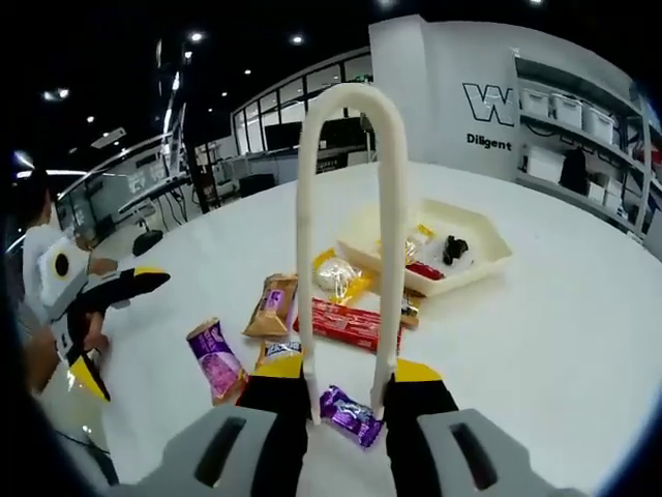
Give me the range from the camera to the yellow-wrapped sweet at pixel (336, 275). No need to be exact. Answer: 21 cm
Is the small purple candy at pixel (352, 415) or is the cream tray at pixel (486, 241) the farther one from the camera? Answer: the cream tray
Which one is more distant from the lens: the brown packet at pixel (269, 305) or the purple packet at pixel (215, 358)? Answer: the brown packet
